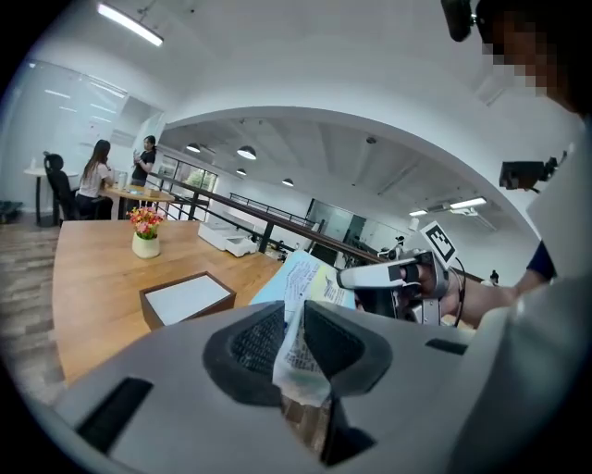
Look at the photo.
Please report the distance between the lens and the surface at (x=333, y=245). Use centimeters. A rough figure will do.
113 cm
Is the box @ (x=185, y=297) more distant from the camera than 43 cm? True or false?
false
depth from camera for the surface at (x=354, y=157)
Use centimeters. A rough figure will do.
372 cm
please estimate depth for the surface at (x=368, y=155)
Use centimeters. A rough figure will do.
330 cm
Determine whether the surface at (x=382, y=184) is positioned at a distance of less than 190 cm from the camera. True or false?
false
